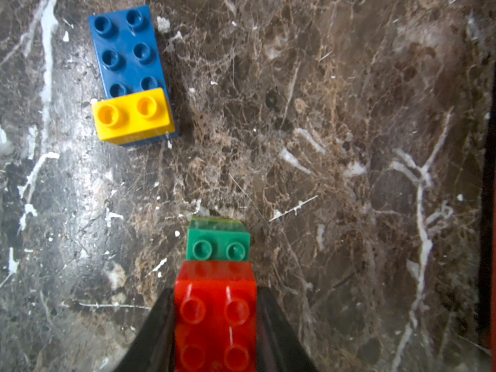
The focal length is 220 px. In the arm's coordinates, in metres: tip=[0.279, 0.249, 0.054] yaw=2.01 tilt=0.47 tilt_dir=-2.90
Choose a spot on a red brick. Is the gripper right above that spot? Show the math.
Red brick: pixel (215, 322)
Spot straight below the gripper: (217, 299)
Error right in the image: about -0.002 m
Error up in the image: about -0.001 m
Image right, in the arm's axes = (cos(yaw), sin(yaw)) = (cos(2.01), sin(2.01)) = (-0.425, 0.905)
Image up, in the arm's axes = (-sin(yaw), cos(yaw)) = (-0.905, -0.425)
Move = error right * image right + error up * image up = -0.002 * (-0.425, 0.905) + (-0.001) * (-0.905, -0.425) = (0.002, -0.001) m
Target = tip + move = (0.279, 0.249) + (0.002, -0.001) = (0.281, 0.248) m
Length of the move = sqrt(0.002^2 + (-0.001)^2) = 0.002 m
Lined up (within 0.02 m)? 0.002 < 0.02, so yes
